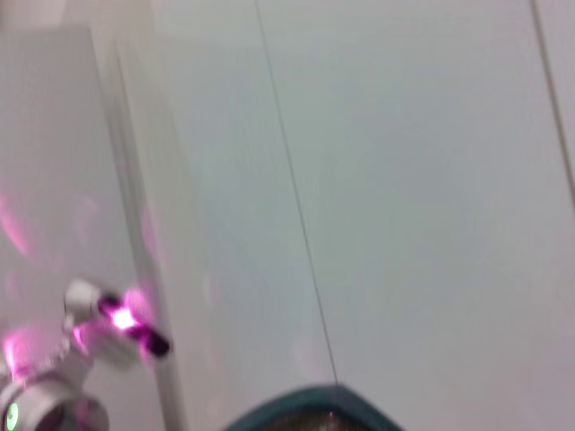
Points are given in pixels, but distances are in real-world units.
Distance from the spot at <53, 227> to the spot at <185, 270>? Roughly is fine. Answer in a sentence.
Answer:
The distance separating the spot at <185, 270> and the spot at <53, 227> is roughly 0.46 m.
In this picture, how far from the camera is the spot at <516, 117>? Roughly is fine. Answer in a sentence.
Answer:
Measured from the camera, the spot at <516, 117> is 0.44 m away.
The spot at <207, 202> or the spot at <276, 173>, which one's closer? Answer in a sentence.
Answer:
Between the spot at <276, 173> and the spot at <207, 202>, the lens is nearest to the spot at <276, 173>.
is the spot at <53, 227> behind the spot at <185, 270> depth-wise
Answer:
yes
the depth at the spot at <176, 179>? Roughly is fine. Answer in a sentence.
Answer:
From where the picture was taken, the spot at <176, 179> is about 1.14 m away.
